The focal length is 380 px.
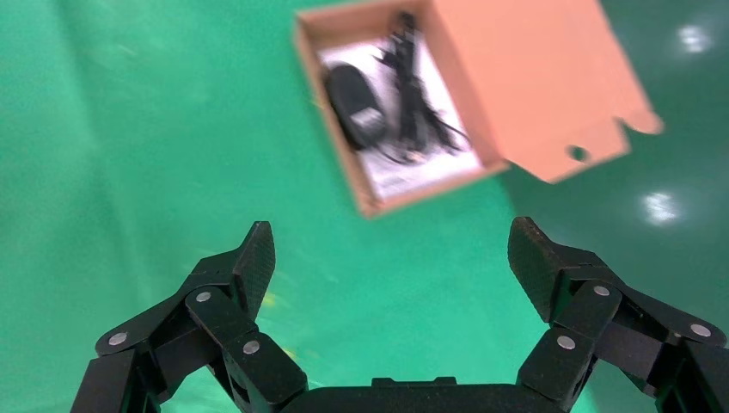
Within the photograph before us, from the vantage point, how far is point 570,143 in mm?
469

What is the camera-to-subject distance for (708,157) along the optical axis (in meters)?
0.602

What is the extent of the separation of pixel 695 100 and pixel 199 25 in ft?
2.405

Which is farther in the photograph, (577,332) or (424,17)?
(424,17)

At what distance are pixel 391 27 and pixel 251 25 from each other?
0.582ft

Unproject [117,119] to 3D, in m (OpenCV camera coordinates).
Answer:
(-0.263, -0.097, 0.392)

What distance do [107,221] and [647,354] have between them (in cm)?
42.9

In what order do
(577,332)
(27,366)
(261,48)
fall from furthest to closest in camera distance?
(261,48), (27,366), (577,332)

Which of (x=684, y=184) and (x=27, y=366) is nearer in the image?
(x=27, y=366)

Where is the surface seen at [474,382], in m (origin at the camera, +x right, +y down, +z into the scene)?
(0.123, 0.197, 0.427)

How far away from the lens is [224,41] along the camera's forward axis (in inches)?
17.38

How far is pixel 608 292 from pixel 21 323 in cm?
44.7

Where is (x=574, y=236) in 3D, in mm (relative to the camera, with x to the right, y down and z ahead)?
(285, 35, 512)

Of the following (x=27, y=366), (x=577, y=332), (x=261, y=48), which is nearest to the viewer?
(x=577, y=332)

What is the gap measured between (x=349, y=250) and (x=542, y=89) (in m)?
0.319

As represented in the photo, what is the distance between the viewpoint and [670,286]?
1.757 ft

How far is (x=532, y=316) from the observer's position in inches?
18.41

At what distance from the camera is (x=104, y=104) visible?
0.392 metres

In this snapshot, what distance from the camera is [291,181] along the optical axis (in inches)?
16.78

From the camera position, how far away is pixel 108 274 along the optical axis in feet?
1.178

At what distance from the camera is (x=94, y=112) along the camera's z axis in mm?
387

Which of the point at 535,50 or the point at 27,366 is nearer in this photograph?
the point at 27,366

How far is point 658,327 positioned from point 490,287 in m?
0.385
